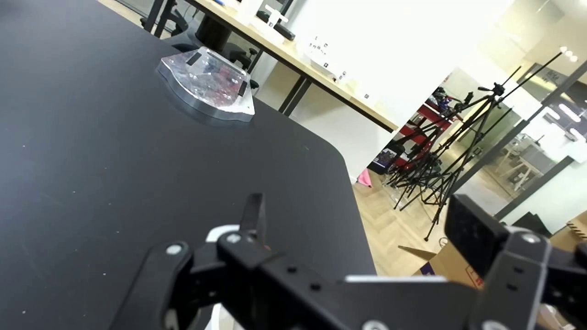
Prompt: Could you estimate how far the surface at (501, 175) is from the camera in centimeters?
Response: 391 cm

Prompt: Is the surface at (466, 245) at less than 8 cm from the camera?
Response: no

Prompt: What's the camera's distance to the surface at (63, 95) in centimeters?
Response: 40 cm

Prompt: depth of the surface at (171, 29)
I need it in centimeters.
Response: 274 cm

